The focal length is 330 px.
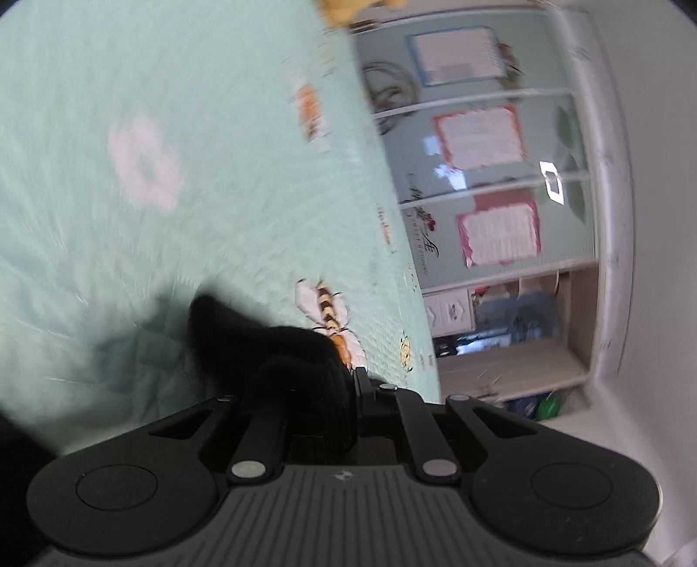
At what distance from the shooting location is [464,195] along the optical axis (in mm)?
2154

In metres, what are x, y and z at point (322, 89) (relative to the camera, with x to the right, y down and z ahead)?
(-0.038, -0.361, 0.484)

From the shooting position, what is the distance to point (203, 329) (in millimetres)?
132

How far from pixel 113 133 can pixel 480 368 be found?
346.5cm

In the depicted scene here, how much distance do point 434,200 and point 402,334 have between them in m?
1.719

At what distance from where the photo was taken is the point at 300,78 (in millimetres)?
381

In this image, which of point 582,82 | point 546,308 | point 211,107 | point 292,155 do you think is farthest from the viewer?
point 546,308

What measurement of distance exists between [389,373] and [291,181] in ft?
1.299

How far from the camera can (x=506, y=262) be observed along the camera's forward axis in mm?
2275

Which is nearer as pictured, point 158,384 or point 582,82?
point 158,384

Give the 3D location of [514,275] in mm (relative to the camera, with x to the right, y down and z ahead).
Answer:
(1340, -168, 2298)

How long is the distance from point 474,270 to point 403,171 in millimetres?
919

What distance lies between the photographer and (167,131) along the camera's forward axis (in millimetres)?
142

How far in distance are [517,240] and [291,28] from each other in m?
2.294

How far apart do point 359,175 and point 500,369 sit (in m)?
2.986

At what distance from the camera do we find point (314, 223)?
34.5cm

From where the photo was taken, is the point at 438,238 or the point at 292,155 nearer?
the point at 292,155

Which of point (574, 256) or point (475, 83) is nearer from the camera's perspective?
point (475, 83)

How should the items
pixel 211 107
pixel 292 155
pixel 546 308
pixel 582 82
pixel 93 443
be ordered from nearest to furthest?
pixel 93 443, pixel 211 107, pixel 292 155, pixel 582 82, pixel 546 308

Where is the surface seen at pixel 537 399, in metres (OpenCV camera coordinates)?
(1.843, 0.972, 2.581)

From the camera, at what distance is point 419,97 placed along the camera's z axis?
192.2 cm

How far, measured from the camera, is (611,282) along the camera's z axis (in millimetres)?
2095

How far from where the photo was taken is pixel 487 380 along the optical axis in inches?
113.76
